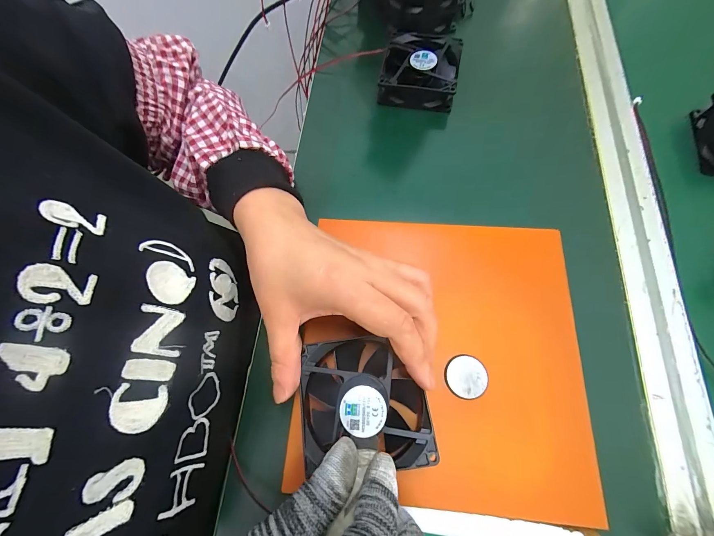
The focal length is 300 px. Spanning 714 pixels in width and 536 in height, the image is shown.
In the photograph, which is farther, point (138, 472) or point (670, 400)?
point (670, 400)

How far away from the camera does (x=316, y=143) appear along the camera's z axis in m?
0.619

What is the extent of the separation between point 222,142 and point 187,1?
787 millimetres

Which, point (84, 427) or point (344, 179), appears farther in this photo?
point (344, 179)

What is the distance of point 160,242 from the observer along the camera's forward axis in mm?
183

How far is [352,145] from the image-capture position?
1.948ft

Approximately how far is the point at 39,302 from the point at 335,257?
139 mm

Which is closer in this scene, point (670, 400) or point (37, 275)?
point (37, 275)

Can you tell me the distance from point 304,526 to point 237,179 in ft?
0.739

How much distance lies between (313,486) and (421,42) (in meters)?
0.415

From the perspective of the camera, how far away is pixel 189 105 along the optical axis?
26.4cm

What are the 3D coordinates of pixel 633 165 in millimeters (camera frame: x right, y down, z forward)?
(265, -98, 291)

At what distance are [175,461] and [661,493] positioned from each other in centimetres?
30.9

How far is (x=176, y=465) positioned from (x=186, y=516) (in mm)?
31

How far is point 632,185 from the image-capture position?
0.935 ft

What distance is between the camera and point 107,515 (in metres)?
0.140

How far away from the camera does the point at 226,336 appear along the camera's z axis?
21.0cm

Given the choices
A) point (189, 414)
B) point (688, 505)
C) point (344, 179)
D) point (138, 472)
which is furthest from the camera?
point (344, 179)

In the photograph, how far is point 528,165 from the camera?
0.539 meters

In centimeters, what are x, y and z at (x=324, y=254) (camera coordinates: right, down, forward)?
(-2.0, -0.8, 18.7)

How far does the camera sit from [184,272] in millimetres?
187

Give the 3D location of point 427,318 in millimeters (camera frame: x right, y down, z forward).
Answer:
(44, 31, 189)

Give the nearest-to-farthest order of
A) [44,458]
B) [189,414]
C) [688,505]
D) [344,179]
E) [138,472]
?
[44,458] → [138,472] → [189,414] → [688,505] → [344,179]
